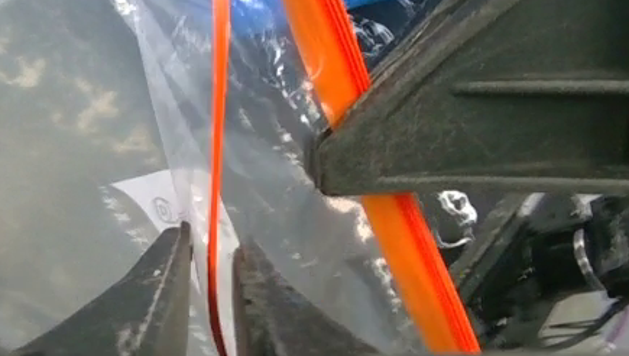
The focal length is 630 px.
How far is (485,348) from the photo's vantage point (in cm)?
55.3

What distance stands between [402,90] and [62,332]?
0.085 metres

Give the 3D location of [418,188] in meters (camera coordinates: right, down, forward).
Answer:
(0.022, 0.002, 0.145)

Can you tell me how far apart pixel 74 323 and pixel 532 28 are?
11.0cm

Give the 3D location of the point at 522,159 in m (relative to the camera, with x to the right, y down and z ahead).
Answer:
(0.046, -0.004, 0.150)

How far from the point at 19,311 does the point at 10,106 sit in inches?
5.00

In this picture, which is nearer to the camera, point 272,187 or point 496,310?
point 272,187

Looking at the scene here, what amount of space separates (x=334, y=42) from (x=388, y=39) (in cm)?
46.9

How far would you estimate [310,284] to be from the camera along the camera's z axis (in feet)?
1.527

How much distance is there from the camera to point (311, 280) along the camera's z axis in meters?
0.467

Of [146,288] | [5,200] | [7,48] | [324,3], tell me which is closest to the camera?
[146,288]

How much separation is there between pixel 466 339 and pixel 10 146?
30.5 cm

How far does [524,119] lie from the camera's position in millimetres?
146

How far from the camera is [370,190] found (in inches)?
5.62

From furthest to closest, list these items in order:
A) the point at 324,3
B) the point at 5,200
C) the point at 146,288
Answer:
1. the point at 5,200
2. the point at 324,3
3. the point at 146,288

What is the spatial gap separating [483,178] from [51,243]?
0.290 metres

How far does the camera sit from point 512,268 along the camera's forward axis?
0.584 meters

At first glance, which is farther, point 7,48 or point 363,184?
point 7,48

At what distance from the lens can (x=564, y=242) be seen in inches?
22.37

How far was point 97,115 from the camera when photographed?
1.305 ft

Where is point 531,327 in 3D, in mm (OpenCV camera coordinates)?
(186, 131, 582)

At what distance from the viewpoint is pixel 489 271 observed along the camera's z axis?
575mm
